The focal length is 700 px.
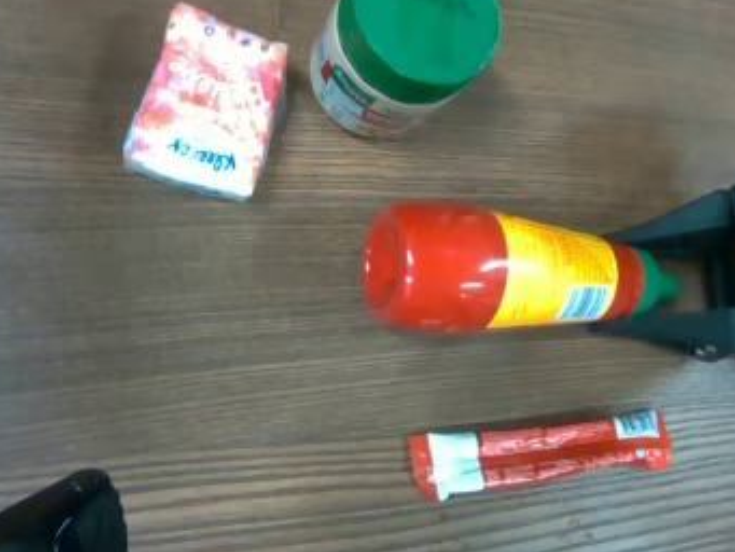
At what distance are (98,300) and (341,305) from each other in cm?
10.7

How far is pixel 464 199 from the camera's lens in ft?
1.219

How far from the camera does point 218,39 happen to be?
0.313m

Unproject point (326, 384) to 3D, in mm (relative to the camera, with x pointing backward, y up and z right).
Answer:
(-342, -52, -18)

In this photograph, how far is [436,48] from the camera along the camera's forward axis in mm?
283

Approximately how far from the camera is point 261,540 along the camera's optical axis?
327 millimetres

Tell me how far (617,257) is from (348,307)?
0.139 metres

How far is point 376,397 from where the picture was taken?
0.348m

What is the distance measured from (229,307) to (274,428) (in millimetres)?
60

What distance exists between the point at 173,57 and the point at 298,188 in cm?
8.1

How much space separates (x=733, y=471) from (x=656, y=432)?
7.6cm

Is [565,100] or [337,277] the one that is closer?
[337,277]

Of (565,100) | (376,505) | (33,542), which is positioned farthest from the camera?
(565,100)

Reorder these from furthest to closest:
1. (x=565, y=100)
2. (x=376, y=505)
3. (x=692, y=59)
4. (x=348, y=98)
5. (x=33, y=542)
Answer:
(x=692, y=59) > (x=565, y=100) > (x=376, y=505) > (x=348, y=98) > (x=33, y=542)

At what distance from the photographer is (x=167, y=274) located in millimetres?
327

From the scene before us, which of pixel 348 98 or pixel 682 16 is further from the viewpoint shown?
pixel 682 16

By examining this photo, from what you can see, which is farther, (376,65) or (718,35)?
(718,35)

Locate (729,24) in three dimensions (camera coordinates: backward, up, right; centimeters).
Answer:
(-44.1, 17.1, 24.5)

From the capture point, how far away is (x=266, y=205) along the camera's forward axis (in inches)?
13.47

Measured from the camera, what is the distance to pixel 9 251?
311 millimetres

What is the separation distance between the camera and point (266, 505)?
329 millimetres

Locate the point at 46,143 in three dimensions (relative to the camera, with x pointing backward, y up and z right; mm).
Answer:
(-319, 57, -136)

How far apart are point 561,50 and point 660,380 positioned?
20.4cm
